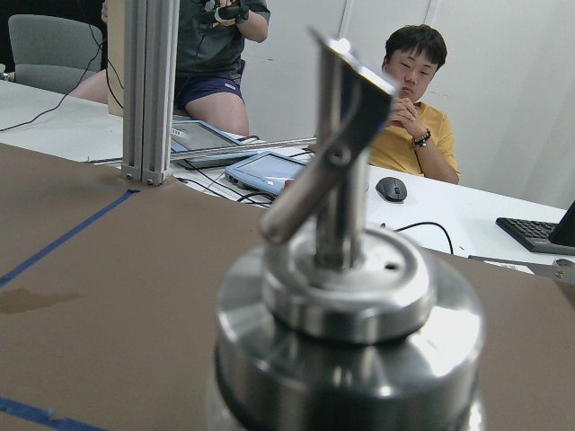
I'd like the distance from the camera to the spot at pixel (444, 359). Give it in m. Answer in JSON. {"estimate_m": 0.134}
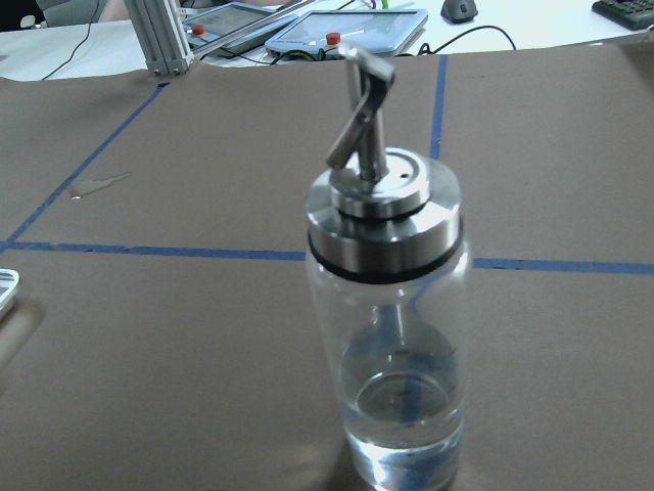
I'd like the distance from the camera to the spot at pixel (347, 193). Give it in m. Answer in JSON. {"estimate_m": 0.145}
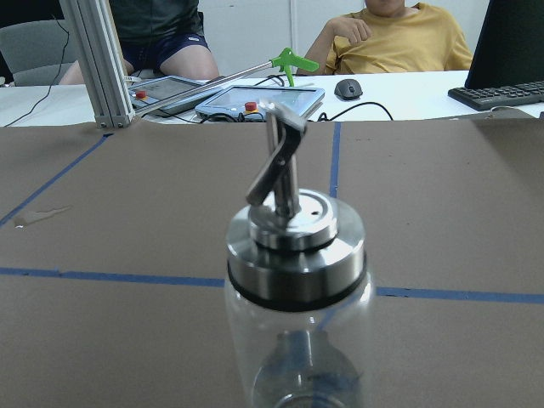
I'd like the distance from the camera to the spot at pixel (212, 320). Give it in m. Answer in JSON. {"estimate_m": 0.323}
